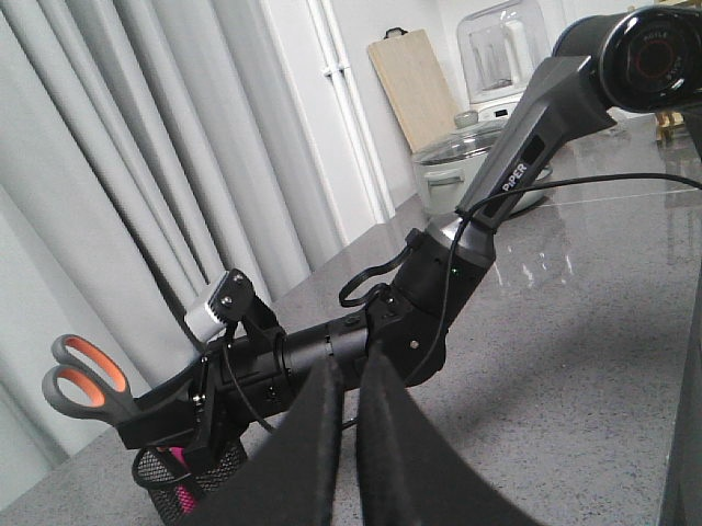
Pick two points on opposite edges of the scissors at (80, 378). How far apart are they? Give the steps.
True size ≈ 6.1 cm
Opposite edges: (51, 370), (129, 391)
Size in pixels = √((129 − 51)² + (391 − 370)²) = 81 px
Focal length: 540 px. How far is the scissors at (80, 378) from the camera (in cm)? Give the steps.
Distance = focal length × true size ÷ size in pixels = 540 × 6.1 ÷ 81 = 40.7 cm
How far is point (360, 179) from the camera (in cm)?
116.7
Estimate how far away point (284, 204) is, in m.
1.00
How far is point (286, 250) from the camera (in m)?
1.00
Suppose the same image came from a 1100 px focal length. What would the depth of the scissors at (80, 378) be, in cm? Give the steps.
Distance = focal length × true size ÷ size in pixels = 1100 × 6.1 ÷ 81 = 82.8 cm
